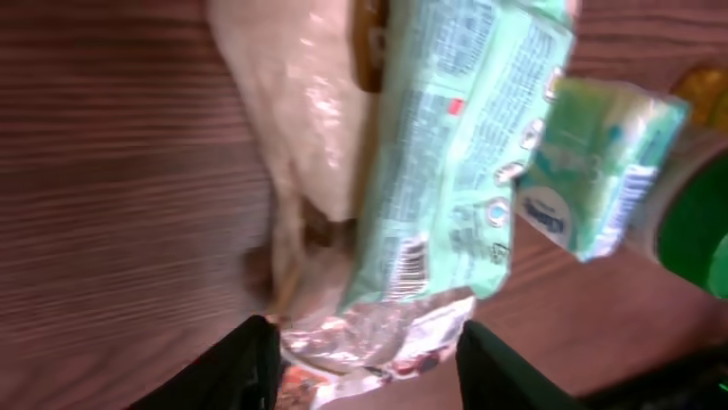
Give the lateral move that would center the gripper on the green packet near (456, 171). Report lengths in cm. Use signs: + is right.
+3.4

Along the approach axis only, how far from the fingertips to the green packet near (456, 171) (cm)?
5.4

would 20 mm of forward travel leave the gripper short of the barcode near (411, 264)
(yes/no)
Yes

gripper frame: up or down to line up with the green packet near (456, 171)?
up

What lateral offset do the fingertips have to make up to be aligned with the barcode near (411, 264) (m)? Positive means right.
+0.018

